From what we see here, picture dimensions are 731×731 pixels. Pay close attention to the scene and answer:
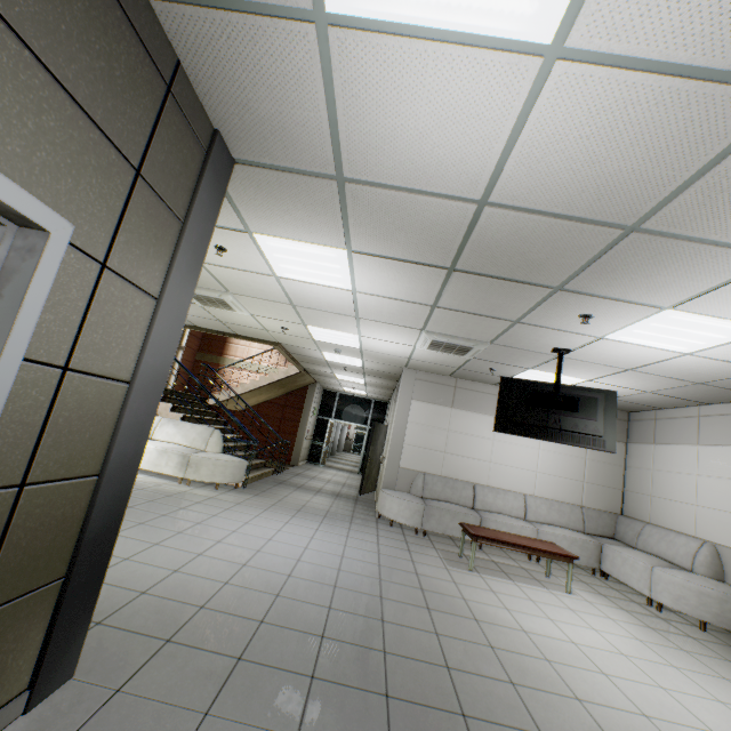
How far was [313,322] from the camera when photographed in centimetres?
628

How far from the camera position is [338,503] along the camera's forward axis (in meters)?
8.39

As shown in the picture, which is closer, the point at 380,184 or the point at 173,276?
the point at 173,276

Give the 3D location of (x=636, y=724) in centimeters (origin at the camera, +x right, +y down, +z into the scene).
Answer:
(195, 258, 262)

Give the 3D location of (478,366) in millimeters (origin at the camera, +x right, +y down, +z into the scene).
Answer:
(2108, 11, 6848)

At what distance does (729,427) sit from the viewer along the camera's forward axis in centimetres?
575

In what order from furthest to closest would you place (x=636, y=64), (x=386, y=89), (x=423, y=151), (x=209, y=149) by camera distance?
(x=209, y=149) > (x=423, y=151) > (x=386, y=89) > (x=636, y=64)

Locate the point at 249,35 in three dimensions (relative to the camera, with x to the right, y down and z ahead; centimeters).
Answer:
(-55, -155, 172)

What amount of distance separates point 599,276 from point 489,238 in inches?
41.5

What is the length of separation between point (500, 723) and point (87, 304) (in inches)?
134

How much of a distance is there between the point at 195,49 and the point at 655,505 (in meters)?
9.13

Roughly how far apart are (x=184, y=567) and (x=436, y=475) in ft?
17.6

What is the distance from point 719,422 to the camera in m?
5.95

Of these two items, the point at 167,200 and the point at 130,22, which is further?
the point at 167,200

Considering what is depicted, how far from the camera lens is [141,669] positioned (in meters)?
2.16

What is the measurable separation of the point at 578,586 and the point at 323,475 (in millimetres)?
8386

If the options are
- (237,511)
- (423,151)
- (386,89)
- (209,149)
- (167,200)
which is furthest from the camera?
(237,511)

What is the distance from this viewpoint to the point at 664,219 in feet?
7.57

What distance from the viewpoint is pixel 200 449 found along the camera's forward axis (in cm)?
762

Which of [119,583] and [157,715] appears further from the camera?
[119,583]

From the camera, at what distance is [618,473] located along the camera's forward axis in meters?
7.86

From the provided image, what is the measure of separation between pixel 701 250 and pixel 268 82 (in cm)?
297

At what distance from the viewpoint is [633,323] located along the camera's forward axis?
3842mm
